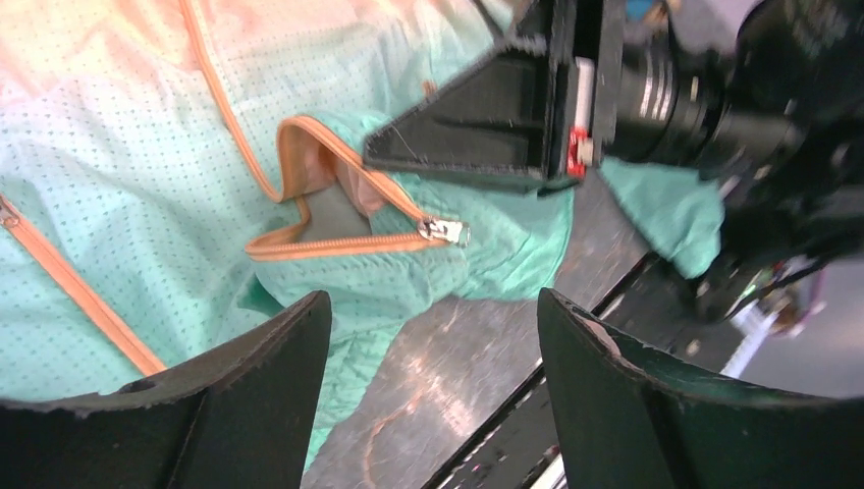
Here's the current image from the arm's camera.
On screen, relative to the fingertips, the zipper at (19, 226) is higher.
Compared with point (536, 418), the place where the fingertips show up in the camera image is higher.
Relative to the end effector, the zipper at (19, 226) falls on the left.
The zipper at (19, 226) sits 10 in from the camera.
